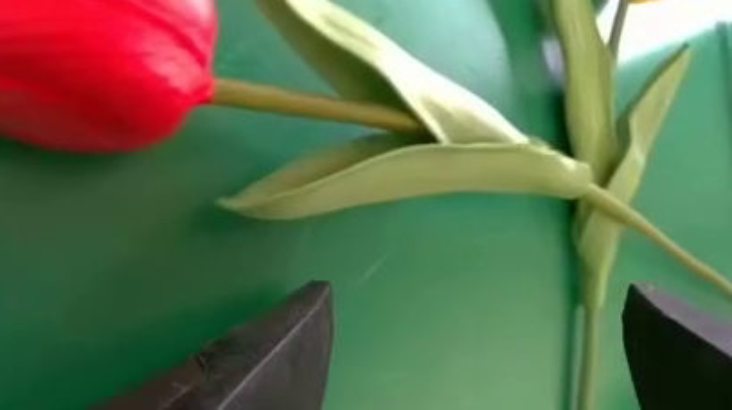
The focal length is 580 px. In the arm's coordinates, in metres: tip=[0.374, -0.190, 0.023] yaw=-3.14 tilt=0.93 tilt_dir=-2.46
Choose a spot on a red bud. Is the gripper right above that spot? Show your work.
Red bud: pixel (24, 11)
Going straight down, the gripper lands at: (360, 309)
Error right in the picture: about -0.073 m
Error up in the picture: about 0.035 m
Picture right, in the arm's axes = (cos(yaw), sin(yaw)) = (cos(-3.14), sin(-3.14)) = (-1.000, -0.002)
Picture up, in the arm's axes = (-sin(yaw), cos(yaw)) = (0.002, -1.000)
Move = error right * picture right + error up * picture up = -0.073 * (-1.000, -0.002) + 0.035 * (0.002, -1.000) = (0.073, -0.035) m
Goal = tip + move = (0.374, -0.190) + (0.073, -0.035) = (0.447, -0.225) m
Length of the move = sqrt(0.073^2 + (-0.035)^2) = 0.081 m
Lined up (within 0.02 m)? 0.081 >= 0.02, so no
